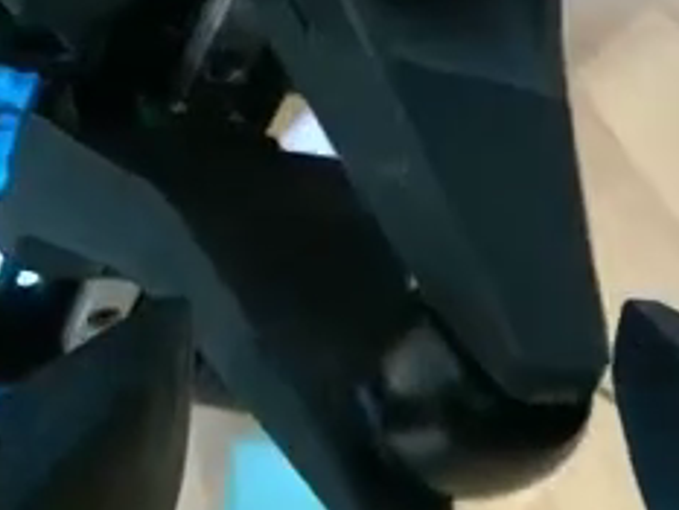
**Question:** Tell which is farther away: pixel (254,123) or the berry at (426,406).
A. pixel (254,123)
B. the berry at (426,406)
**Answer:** A. pixel (254,123)

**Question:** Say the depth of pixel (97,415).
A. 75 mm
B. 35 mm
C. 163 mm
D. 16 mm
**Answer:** A. 75 mm

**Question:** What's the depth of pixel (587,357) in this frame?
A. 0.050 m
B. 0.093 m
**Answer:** B. 0.093 m

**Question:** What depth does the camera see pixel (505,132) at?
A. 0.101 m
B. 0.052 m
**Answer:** A. 0.101 m

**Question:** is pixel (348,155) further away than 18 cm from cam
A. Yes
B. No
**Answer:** B. No

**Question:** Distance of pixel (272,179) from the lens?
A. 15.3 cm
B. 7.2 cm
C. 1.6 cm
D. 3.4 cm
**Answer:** A. 15.3 cm

